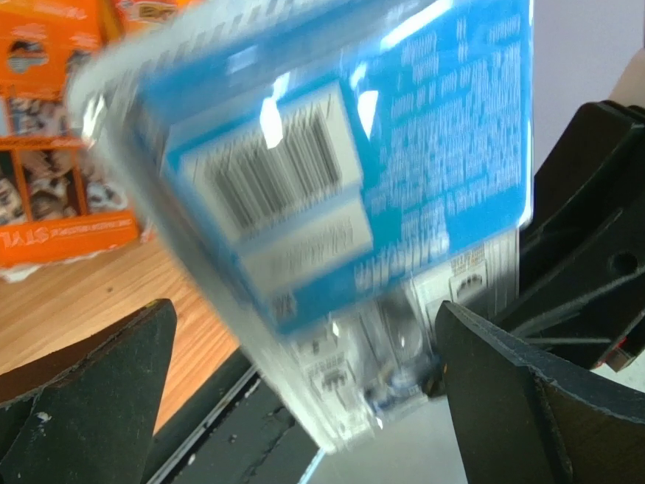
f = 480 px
(1) will need to grip the barcode at (269, 181), how wide is it
A. 0.03 m
B. 0.12 m
C. 0.26 m
D. 0.06 m
Solution: A
(2) how far away is the barcode at (269, 181) from the camera in this shot
A. 0.85 m
B. 0.21 m
C. 0.10 m
D. 0.42 m
Solution: C
(3) How far is the blister pack at (305, 122) from me, looking through this camera?
A. 0.10 m
B. 0.05 m
C. 0.03 m
Solution: A
